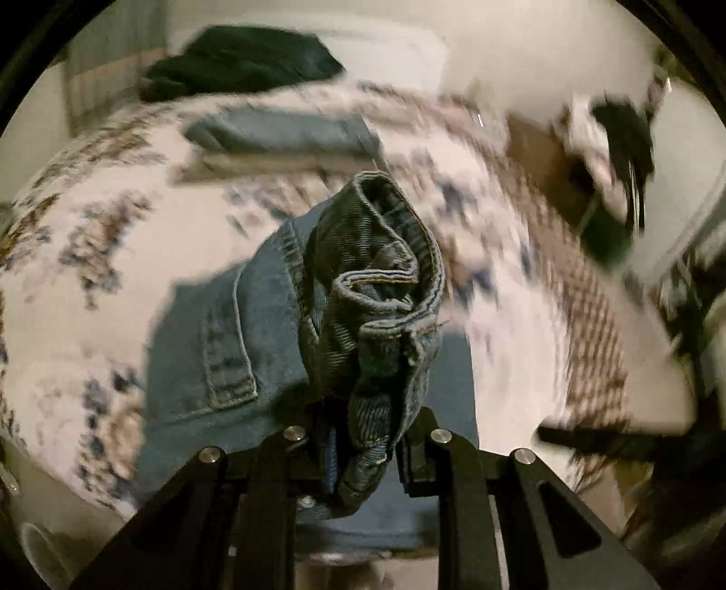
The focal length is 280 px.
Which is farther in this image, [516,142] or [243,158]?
[516,142]

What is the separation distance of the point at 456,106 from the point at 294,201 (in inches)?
63.95

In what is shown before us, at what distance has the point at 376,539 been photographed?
0.488ft

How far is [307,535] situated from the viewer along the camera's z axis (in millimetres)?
143

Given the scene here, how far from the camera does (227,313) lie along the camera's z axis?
21.5 cm

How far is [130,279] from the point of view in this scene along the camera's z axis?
0.735ft

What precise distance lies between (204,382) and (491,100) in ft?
6.63

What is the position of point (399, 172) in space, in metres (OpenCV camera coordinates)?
(0.054, -0.228, 0.418)

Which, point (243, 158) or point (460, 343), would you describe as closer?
point (460, 343)

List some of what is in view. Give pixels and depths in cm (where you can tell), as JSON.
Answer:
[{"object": "bed", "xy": [522, 265], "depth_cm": 34.2}, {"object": "floral bedspread", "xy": [91, 272]}, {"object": "dark green garment", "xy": [240, 59]}, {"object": "bunched waistband", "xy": [376, 282], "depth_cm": 7.4}]

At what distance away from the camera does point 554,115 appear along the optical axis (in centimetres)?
134.0

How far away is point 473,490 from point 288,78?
128.5 centimetres

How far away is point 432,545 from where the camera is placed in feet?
0.49

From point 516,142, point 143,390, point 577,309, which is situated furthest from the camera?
point 516,142

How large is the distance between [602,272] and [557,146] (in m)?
0.93

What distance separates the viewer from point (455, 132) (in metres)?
0.67

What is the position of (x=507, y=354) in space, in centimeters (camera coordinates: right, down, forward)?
(14.3, 4.4, 25.3)

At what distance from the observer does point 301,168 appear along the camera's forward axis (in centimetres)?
37.1
